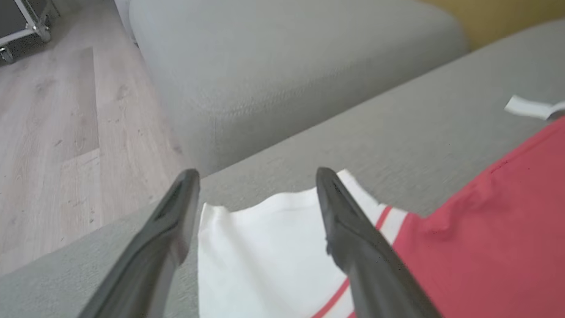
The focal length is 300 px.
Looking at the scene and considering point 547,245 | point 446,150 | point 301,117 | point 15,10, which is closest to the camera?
point 547,245

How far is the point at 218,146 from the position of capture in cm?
45.2

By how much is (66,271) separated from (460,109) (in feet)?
1.28

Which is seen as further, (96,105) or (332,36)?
(96,105)

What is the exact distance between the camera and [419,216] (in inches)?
8.16

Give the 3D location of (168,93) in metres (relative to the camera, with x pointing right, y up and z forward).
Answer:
(-0.225, 0.130, 0.569)

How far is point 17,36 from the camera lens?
168.0 cm

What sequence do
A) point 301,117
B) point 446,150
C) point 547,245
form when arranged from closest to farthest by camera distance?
point 547,245 < point 446,150 < point 301,117

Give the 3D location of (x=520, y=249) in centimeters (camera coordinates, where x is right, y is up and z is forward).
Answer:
(13.8, -5.3, 18.2)

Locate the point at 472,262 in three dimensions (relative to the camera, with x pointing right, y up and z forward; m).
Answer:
(0.110, -0.060, 0.180)

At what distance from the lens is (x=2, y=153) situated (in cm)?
100.8

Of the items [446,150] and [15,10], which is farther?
[15,10]

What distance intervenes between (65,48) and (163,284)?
7.692 ft

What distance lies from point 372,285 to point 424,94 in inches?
12.85

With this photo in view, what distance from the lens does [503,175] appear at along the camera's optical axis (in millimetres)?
226

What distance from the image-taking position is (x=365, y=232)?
2.99 inches

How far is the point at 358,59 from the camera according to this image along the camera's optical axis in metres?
0.49

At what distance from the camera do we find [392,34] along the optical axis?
528 mm

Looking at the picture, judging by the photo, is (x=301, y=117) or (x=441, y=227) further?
(x=301, y=117)

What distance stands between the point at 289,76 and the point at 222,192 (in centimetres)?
25.8

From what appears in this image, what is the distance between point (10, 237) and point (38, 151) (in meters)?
0.39

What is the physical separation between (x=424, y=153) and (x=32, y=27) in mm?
2378

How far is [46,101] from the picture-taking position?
4.192 ft
